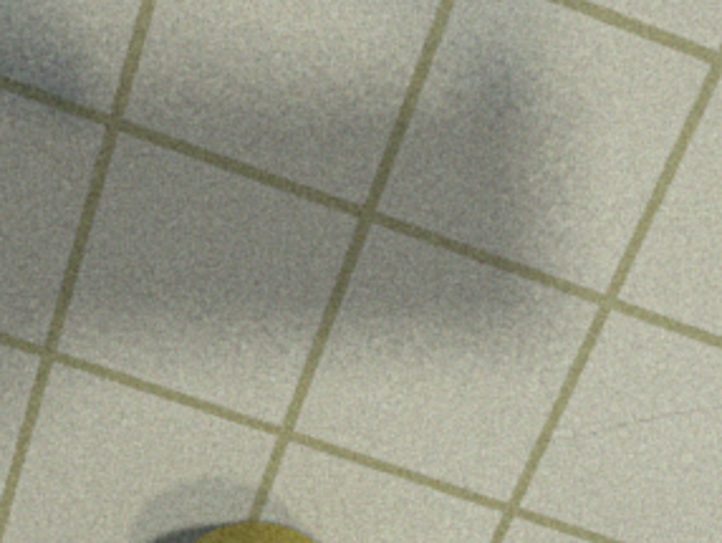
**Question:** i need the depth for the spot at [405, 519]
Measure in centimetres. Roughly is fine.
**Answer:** It's about 22 cm away.

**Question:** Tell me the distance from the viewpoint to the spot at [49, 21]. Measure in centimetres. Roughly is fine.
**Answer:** Somewhere near 19 cm.

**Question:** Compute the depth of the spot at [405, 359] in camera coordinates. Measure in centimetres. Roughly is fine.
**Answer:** Approximately 20 cm.

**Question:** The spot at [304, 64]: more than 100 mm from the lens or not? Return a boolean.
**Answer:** True

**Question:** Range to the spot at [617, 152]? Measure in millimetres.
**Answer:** The spot at [617, 152] sits about 188 mm away.

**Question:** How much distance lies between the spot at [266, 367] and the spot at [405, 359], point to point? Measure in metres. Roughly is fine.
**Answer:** About 0.03 m, straight-line.

